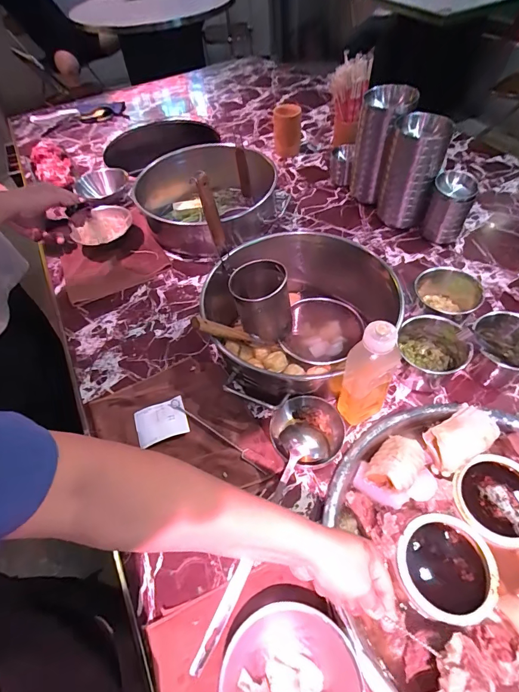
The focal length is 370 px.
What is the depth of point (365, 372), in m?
0.523
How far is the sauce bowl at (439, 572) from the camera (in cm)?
50.3
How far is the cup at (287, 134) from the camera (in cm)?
112.2
